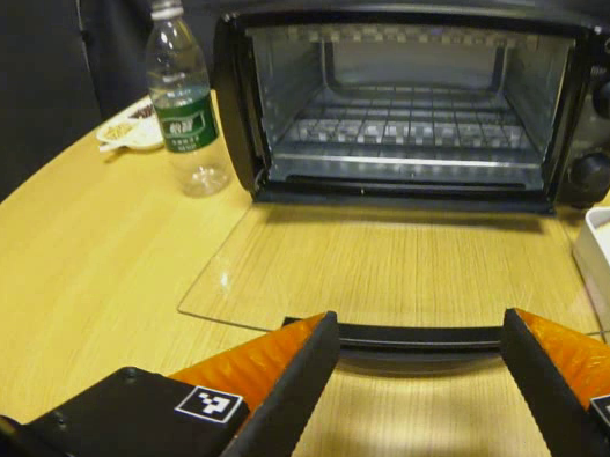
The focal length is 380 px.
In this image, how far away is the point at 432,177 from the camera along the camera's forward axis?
292mm

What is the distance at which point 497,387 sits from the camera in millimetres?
186

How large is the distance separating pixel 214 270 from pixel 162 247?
68 mm

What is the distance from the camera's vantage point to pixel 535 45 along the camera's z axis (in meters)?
0.188

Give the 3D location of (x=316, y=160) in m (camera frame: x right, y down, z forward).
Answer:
(0.009, -0.067, 0.318)

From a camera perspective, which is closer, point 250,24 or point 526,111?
point 250,24

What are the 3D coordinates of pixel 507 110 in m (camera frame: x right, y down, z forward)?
(0.216, -0.144, 0.336)

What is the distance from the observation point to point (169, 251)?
12.94 inches

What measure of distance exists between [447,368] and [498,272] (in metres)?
0.102

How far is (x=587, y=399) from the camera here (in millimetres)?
69

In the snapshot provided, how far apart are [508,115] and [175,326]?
1.270 feet

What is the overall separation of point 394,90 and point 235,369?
0.420 metres

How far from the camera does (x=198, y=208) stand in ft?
1.224

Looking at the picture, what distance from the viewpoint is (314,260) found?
29.5 cm

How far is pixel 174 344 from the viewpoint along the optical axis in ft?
0.826

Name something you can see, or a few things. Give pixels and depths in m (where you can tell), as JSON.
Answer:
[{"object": "oven", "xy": [433, 103], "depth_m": 0.385}, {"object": "pale wood table", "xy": [74, 259]}]

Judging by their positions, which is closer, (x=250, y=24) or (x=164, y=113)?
(x=250, y=24)

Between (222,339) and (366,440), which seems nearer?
(366,440)
